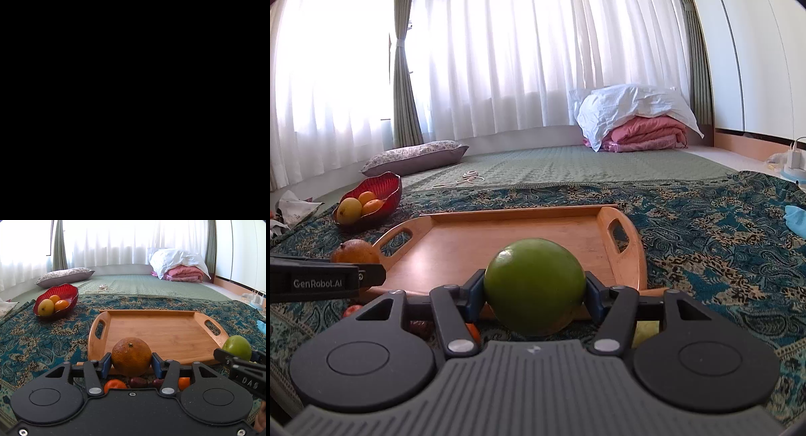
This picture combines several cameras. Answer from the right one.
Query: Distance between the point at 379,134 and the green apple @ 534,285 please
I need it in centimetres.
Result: about 189.4 centimetres
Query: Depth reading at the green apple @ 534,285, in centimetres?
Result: about 10.9 centimetres
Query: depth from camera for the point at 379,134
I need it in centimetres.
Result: about 150.0 centimetres
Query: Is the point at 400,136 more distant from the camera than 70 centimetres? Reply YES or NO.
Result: YES
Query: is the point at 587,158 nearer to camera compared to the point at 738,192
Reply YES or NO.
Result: NO
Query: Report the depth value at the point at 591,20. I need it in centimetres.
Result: about 137.1 centimetres
